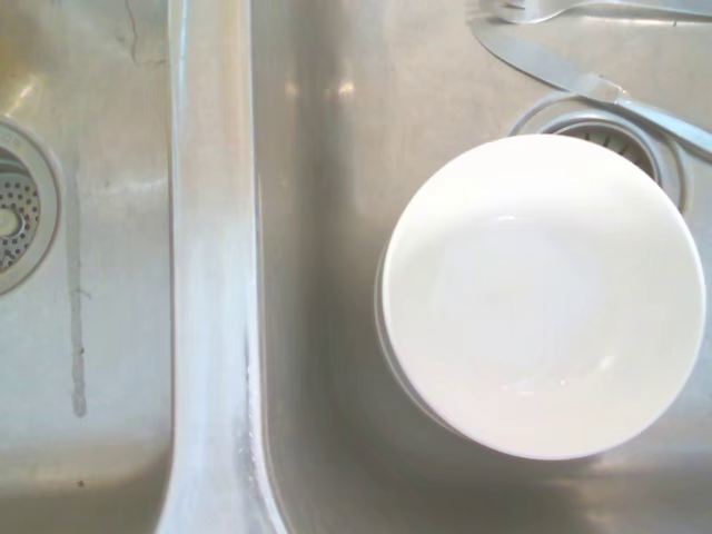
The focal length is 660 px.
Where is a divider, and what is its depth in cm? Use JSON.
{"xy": [211, 278], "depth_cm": 21.9}
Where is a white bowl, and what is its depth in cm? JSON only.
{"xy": [545, 289], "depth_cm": 33.1}
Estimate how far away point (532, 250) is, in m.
0.331
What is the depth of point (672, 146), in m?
0.416
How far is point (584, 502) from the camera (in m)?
0.389
